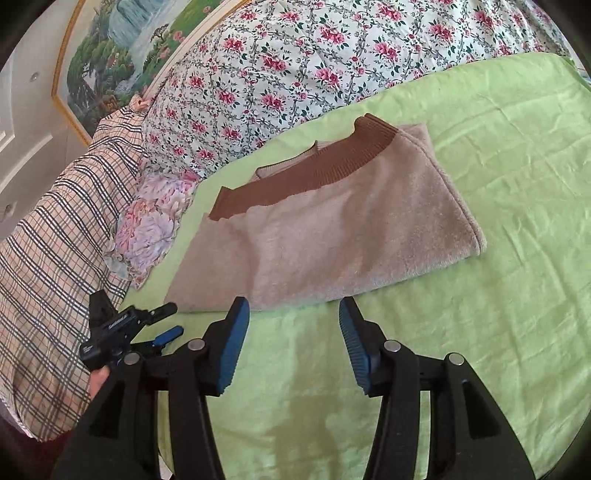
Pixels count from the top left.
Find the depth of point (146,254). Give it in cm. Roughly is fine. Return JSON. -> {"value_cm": 59}
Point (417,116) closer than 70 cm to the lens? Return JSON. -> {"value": true}
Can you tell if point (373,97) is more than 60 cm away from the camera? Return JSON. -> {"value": false}
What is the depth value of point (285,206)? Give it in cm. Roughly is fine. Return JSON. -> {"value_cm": 34}
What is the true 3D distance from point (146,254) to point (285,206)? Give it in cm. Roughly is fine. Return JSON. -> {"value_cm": 51}
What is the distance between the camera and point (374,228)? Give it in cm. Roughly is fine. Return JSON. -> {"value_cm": 22}
